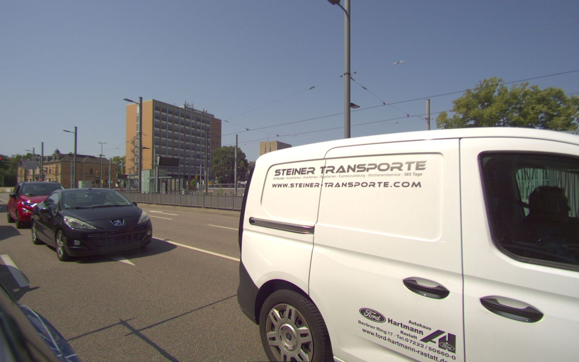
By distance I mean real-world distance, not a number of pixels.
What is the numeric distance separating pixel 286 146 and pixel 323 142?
0.37m

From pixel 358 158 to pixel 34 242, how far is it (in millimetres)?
8829

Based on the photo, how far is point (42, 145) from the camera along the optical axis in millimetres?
52182

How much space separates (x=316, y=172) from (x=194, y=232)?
8.47 metres

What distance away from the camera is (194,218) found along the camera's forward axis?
1468cm

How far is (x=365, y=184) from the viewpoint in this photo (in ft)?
6.14

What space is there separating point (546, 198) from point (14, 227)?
14.2 metres

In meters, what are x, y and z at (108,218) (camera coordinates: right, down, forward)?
(-3.52, 0.75, 6.01)

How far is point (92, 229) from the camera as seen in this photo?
578 cm

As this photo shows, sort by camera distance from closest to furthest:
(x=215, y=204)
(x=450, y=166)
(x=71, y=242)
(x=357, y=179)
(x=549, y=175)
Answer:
(x=549, y=175) < (x=450, y=166) < (x=357, y=179) < (x=71, y=242) < (x=215, y=204)

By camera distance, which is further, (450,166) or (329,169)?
(329,169)

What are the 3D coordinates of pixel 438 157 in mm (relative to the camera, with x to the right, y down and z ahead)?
(866, -123, 1698)

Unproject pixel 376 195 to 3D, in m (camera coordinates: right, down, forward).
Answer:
(0.54, 0.09, 1.77)

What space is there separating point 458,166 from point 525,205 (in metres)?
0.34

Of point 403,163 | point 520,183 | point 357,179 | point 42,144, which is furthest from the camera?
point 42,144

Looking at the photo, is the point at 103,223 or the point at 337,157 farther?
the point at 103,223

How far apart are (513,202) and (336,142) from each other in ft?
3.71

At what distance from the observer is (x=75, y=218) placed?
590 centimetres

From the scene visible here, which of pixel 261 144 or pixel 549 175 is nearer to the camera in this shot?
pixel 549 175

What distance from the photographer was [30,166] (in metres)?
53.2

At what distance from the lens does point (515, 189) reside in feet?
4.84

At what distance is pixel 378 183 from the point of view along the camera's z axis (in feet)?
6.24

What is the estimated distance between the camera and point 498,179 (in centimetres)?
148
